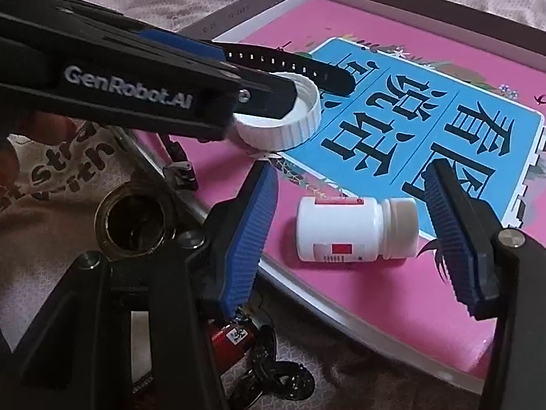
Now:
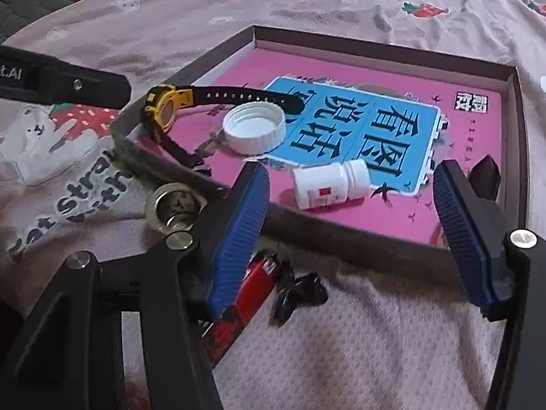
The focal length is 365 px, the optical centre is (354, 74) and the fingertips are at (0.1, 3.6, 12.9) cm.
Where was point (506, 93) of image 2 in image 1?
out of view
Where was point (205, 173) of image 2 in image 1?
[184, 175]
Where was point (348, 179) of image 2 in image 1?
[385, 232]
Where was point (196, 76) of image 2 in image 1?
[224, 28]
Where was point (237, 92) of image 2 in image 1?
[267, 55]
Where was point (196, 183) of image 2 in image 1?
[167, 191]
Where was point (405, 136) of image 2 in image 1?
[490, 155]
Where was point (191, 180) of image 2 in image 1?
[162, 185]
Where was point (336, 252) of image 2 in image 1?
[340, 336]
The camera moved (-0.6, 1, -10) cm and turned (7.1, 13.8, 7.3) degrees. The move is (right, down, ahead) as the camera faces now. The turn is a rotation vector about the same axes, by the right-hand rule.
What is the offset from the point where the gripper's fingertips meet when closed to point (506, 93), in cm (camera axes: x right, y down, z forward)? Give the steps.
Same point in image 1: out of view, so can't triangulate
Estimated depth ≈ 34.1 cm
Right of the camera ≈ 15.2 cm
Down from the camera ≈ 1.9 cm
Offset = (right, down, depth) - fingertips = (15.2, 1.9, 34.1) - (0.1, 3.6, 12.9) = (15.1, -1.7, 21.2) cm
Between the fingers? no
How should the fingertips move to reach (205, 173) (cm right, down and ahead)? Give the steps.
Same point in image 1: (184, 175)
Lens distortion: large, but it mostly cancels out here
Corrected for the turn = (184, 175) rotated by (-7.1, -13.8, -7.3) degrees = (69, 279)
Shift in x = 69 - 205 = -136 px
Pixels from centre = 69 - 354 = -285 px
Depth = (focal length * move right - pixels from centre * move ahead) / shift = (365 * (-0.6) - (-285) * (-10)) / (-136) = (-219 - 2850) / (-136) = -3069 / (-136) = 22.6 cm
Right of the camera ≈ -10.1 cm
Down from the camera ≈ 6.7 cm
Offset = (right, down, depth) - fingertips = (-10.1, 6.7, 22.6) - (0.1, 3.6, 12.9) = (-10.2, 3.1, 9.7) cm
Between the fingers? no
